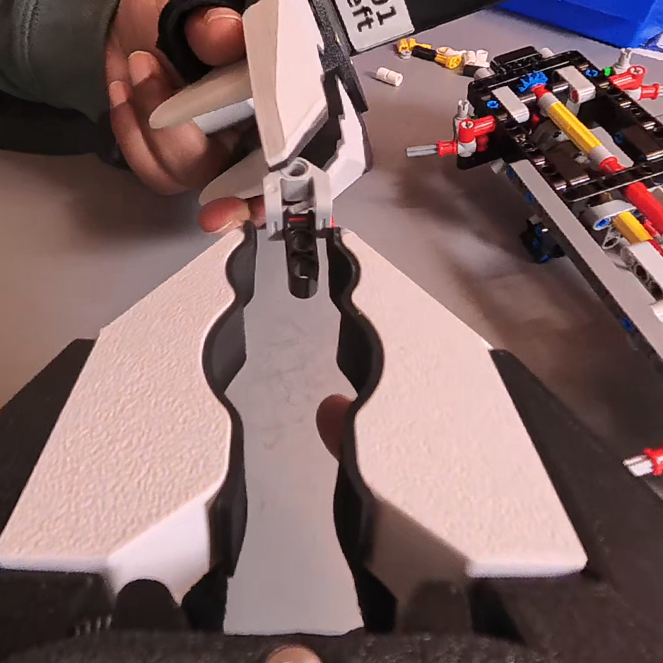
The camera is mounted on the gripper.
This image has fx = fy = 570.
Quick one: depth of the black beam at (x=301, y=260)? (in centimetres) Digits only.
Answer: 14.0
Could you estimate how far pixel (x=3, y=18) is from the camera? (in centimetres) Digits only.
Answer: 26.1
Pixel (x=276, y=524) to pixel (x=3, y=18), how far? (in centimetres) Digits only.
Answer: 27.2
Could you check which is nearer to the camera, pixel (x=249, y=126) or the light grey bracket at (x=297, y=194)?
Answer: light grey bracket at (x=297, y=194)
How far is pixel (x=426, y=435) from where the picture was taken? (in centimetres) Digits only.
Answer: 8.1
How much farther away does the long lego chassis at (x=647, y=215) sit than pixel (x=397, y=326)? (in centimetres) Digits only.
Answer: 11.7
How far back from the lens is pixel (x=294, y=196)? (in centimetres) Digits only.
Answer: 13.8
